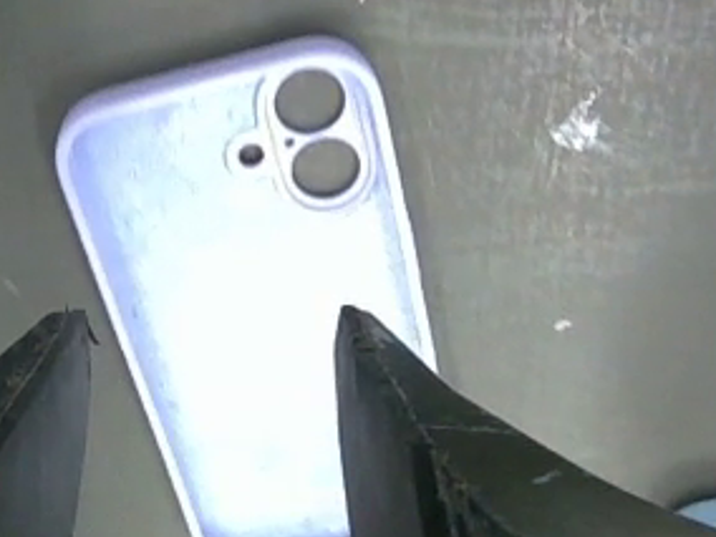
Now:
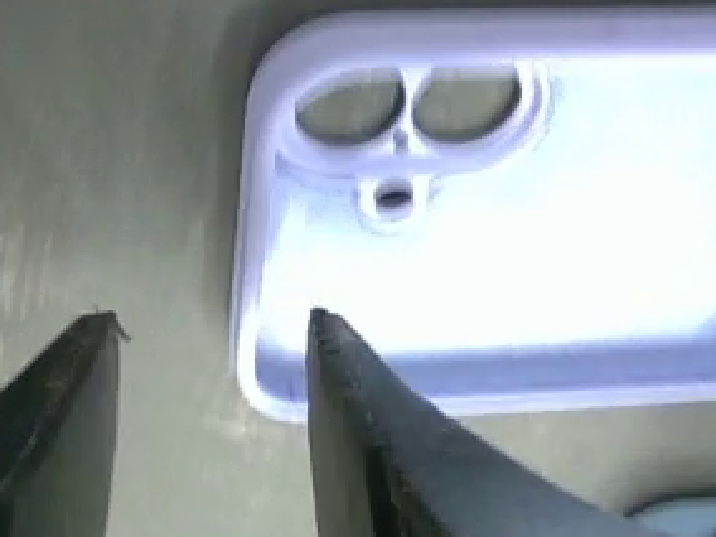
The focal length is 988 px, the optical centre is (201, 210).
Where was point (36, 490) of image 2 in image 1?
on the gripper
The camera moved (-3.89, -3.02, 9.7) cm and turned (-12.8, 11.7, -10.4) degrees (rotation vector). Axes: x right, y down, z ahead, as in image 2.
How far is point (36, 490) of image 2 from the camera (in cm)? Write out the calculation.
In image 1: it moves with the camera, so can't triangulate
Estimated depth ≈ 9.5 cm
